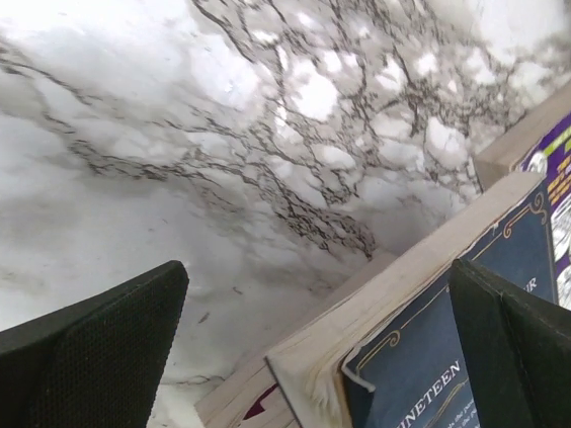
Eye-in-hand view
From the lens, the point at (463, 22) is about 9 inches away.
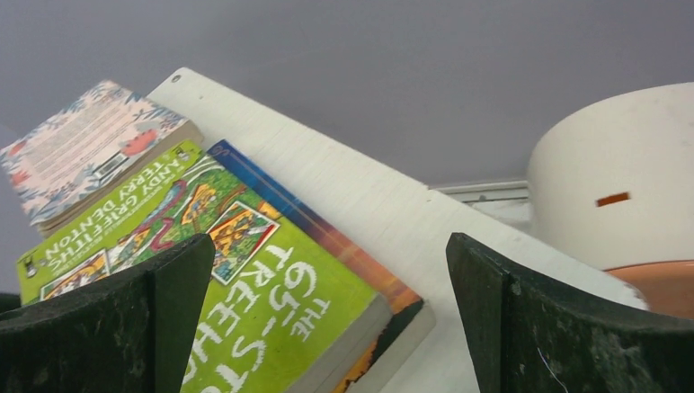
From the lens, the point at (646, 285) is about 10 inches away.
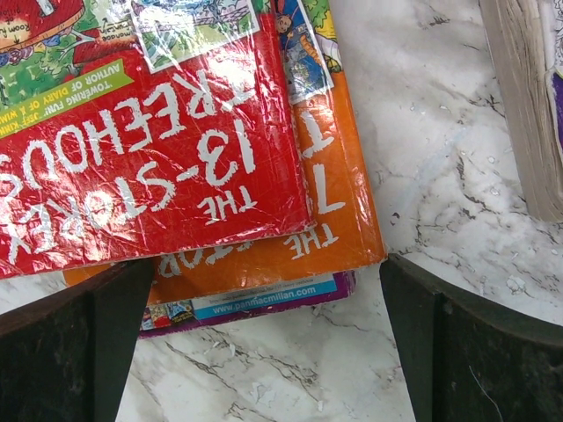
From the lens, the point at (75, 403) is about 4 inches away.
